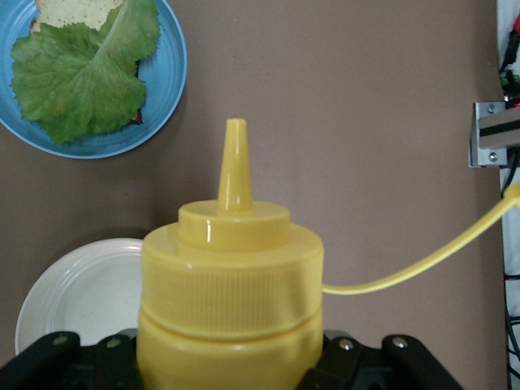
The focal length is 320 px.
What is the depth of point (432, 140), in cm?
39.0
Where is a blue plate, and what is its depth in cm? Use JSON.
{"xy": [163, 71], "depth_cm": 33.1}
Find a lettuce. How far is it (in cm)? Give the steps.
Position in the image: (75, 84)
Edges: (77, 24), (107, 132)
Span in the image = sqrt((107 - 77)**2 + (132 - 24)**2) = 112 px
Physical span ~ 11.1 cm
Depth = focal length * physical span / span in the image = 320 * 11.1 / 112 = 31.7 cm
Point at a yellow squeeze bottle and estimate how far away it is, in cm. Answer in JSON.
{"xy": [230, 313], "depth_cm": 7.9}
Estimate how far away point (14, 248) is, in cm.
32.4
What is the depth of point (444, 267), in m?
0.395
